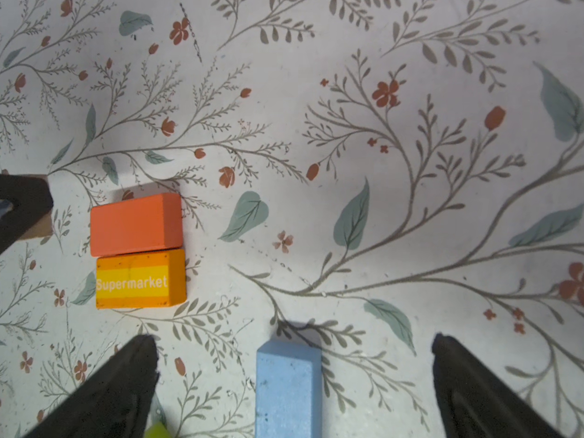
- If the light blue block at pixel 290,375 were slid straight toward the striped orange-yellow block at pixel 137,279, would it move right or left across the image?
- Left.
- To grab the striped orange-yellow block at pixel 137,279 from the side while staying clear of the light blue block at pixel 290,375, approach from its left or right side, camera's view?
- Left.
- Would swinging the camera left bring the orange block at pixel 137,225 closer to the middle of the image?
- Yes.
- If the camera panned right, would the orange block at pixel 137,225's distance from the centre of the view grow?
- Yes.
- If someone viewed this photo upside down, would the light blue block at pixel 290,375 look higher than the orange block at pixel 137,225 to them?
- Yes.
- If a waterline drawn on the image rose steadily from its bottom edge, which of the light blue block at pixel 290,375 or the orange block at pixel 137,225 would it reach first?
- The light blue block.
